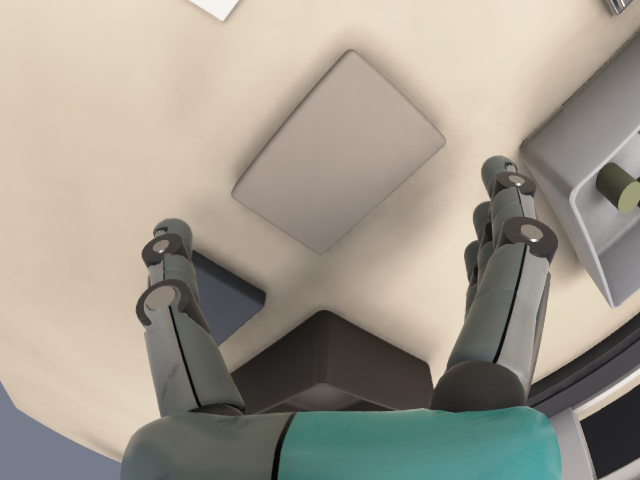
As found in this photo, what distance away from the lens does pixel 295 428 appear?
1.42 inches

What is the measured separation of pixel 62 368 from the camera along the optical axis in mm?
344

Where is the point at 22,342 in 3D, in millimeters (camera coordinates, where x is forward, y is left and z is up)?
(316, 434, -149)

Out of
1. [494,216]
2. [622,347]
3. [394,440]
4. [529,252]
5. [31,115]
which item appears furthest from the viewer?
[622,347]

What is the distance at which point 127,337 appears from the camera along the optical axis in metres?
0.265

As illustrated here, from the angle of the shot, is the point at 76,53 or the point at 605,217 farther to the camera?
the point at 605,217

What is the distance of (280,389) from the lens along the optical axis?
201 mm

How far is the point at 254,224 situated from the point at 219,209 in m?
0.022

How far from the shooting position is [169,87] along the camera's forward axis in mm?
132

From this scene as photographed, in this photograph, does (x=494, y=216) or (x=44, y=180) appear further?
(x=44, y=180)

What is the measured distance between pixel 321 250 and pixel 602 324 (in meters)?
0.320

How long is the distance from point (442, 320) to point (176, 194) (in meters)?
0.204

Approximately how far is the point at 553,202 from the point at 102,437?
0.987 metres

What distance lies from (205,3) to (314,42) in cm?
5.1

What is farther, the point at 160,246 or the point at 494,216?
the point at 160,246

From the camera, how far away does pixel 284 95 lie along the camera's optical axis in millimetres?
136

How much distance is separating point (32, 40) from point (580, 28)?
291 millimetres

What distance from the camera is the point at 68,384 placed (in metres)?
0.382

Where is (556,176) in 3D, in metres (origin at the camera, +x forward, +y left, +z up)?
(0.115, -0.104, 0.028)

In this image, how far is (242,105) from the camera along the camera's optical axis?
0.456 ft

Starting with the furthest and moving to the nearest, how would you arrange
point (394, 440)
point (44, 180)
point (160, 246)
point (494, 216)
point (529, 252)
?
point (44, 180) → point (160, 246) → point (494, 216) → point (529, 252) → point (394, 440)

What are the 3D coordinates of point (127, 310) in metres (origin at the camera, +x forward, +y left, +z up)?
(0.238, 0.163, -0.060)

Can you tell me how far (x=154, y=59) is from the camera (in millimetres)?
123
